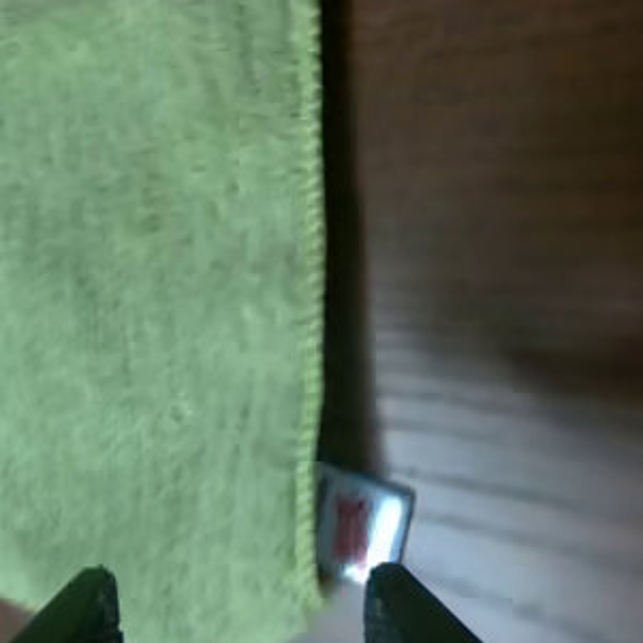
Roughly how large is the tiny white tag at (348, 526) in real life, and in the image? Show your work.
Actual size ≈ 1.8 cm
Edge pixels: (317, 519), (404, 541)
Apparent size = √((404 - 317)² + (541 - 519)²) = 90 px
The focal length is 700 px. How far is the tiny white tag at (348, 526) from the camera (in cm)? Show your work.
Depth = focal length × actual size / apparent size = 700 × 1.8 / 90 = 14.0 cm
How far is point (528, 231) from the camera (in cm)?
11.1
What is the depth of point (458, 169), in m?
0.115
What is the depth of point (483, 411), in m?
0.122
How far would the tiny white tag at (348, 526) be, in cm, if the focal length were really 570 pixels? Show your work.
Depth = focal length × actual size / apparent size = 570 × 1.8 / 90 = 11.4 cm
